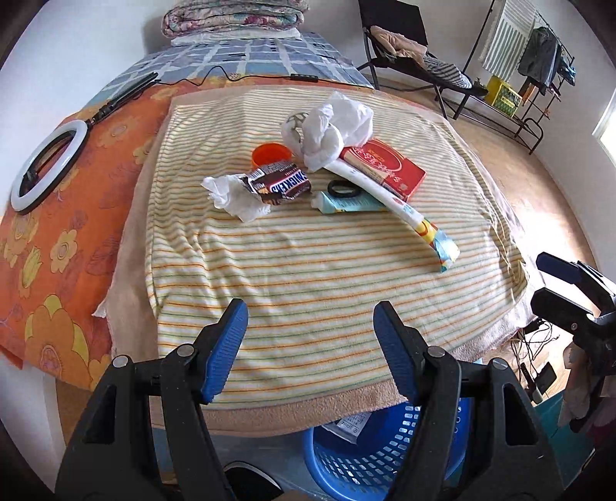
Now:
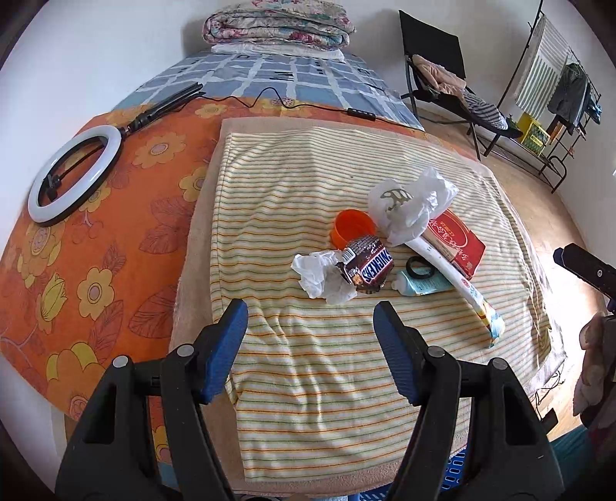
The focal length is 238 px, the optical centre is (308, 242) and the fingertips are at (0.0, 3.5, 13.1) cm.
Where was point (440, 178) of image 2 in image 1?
[346, 99]
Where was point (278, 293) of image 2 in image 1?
[200, 217]
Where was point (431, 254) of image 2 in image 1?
[355, 176]
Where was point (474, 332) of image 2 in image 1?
[417, 254]
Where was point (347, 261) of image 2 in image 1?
[255, 178]
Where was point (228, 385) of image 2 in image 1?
[152, 300]
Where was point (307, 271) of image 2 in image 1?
[214, 186]
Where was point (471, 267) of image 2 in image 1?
[405, 188]
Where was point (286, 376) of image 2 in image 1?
[199, 287]
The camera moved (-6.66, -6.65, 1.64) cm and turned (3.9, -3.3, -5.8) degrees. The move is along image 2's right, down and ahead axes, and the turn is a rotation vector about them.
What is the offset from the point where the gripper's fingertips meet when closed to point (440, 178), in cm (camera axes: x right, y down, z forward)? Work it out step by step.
In image 1: (346, 99)
Lens distortion: too large to triangulate
Depth by eye ≈ 20.7 cm
Right of the camera ≈ 13.3 cm
Down from the camera ≈ -6.5 cm
Offset = (right, down, depth) − fingertips = (13.3, -6.5, 20.7) − (0.0, 3.5, 13.1) = (13.3, -10.0, 7.6) cm
Between the fingers? no
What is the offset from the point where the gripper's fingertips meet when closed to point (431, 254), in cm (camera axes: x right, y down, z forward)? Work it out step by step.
In image 1: (355, 176)
Lens distortion: too large to triangulate
Depth by eye ≈ 24.9 cm
Right of the camera ≈ 14.2 cm
Down from the camera ≈ 1.4 cm
Offset = (right, down, depth) − fingertips = (14.2, 1.4, 24.9) − (0.0, 3.5, 13.1) = (14.2, -2.1, 11.8) cm
Between the fingers? no
